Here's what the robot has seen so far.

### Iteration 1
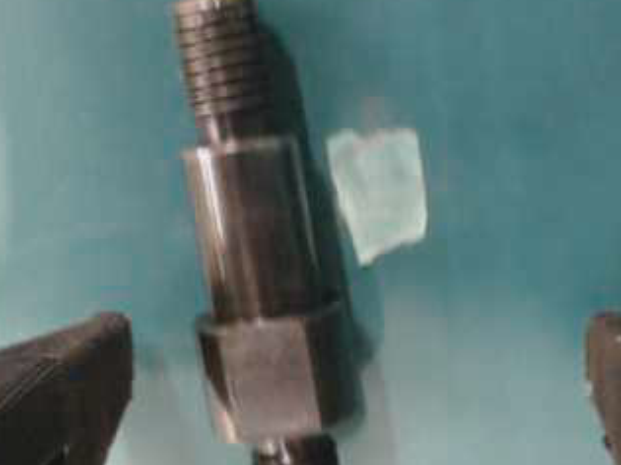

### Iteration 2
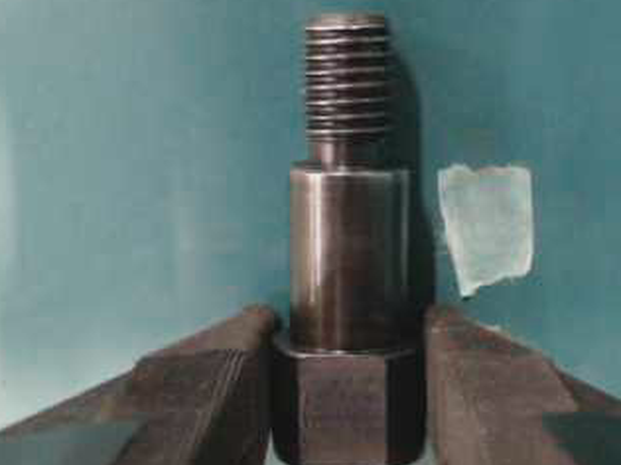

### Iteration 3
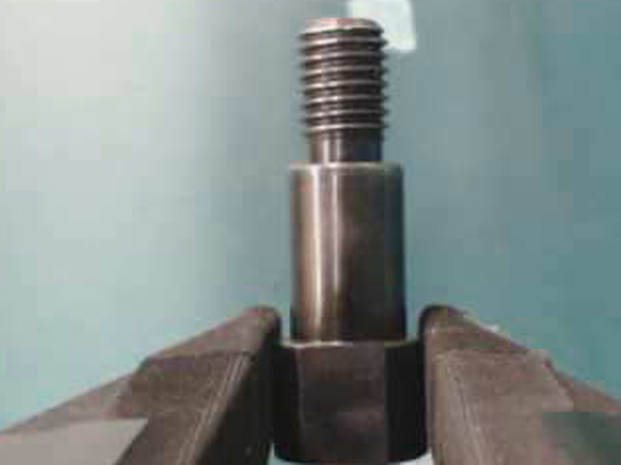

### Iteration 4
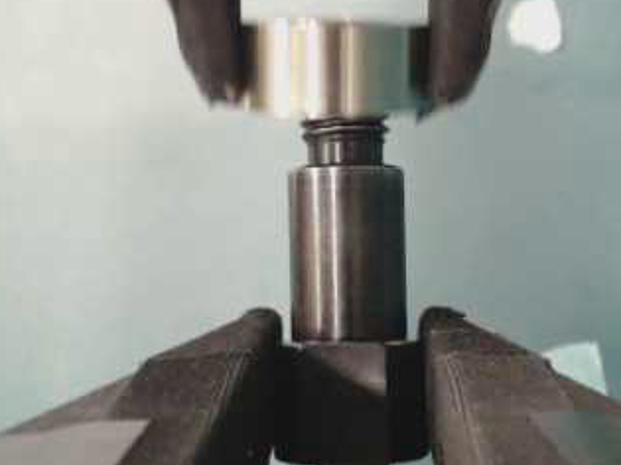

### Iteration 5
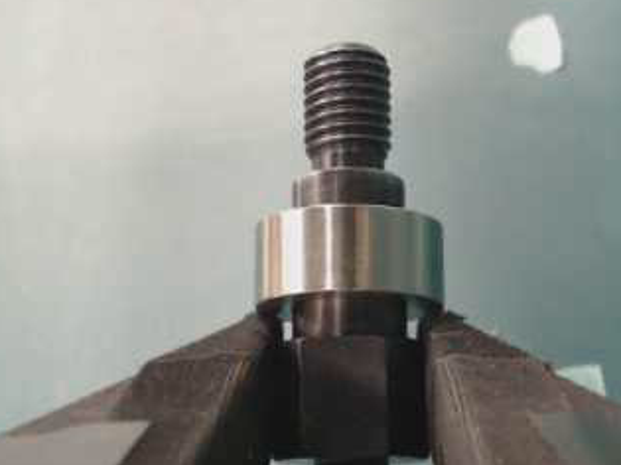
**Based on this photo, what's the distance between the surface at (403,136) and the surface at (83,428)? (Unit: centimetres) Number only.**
16

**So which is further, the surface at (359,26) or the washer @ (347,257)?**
surface at (359,26)

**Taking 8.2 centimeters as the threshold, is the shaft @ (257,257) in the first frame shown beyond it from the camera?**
Yes.

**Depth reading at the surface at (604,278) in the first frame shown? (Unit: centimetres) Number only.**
15

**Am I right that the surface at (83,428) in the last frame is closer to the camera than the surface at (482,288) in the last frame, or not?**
Yes.

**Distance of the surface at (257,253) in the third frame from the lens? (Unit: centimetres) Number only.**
22

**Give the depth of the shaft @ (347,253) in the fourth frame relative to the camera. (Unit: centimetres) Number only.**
16

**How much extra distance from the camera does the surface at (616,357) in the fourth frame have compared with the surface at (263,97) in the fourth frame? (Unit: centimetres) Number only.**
6

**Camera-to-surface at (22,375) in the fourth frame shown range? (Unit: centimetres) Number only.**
24

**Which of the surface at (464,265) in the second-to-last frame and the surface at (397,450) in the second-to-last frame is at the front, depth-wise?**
surface at (397,450) in the second-to-last frame

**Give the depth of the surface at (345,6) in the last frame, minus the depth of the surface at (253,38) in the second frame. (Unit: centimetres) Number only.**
14

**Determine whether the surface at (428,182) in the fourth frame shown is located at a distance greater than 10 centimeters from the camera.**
Yes.

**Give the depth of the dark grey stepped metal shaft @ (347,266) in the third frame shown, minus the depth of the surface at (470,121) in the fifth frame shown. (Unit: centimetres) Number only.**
-10

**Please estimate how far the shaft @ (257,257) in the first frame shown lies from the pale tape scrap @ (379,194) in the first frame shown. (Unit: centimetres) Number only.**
2

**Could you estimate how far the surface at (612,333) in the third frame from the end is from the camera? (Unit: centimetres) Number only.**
21

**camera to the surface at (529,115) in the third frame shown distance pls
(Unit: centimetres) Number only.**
22

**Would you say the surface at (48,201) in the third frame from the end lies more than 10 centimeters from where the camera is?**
Yes.

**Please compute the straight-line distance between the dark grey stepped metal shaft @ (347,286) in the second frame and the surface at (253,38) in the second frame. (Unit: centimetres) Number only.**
3

